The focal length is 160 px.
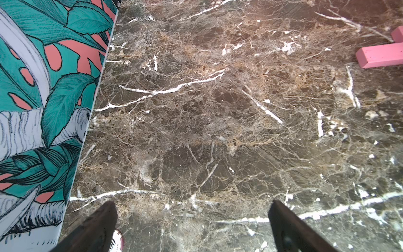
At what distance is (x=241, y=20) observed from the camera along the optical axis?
34.4cm

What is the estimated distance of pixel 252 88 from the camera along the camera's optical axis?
0.966ft

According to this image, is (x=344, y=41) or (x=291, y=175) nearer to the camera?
(x=291, y=175)

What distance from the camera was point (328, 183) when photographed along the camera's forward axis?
23.8cm

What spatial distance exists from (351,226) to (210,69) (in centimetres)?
29.7

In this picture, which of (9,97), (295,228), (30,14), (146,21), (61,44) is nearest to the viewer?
(295,228)

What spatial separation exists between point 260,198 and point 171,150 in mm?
152

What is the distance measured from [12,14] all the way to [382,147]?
0.583 metres

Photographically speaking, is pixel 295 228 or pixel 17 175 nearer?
pixel 295 228

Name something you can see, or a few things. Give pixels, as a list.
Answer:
- poker chip (114, 246)

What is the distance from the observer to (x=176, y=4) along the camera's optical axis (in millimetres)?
389

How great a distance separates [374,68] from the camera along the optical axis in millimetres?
275

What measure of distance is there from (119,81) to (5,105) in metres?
0.178

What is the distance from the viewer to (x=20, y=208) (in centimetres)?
24.6

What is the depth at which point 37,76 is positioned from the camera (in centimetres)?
26.4

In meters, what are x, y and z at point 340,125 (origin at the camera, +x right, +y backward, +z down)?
(0.209, -0.257, -0.001)

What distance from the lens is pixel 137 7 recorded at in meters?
0.408

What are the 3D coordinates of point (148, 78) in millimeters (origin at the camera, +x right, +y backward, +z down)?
(-114, -335, -97)
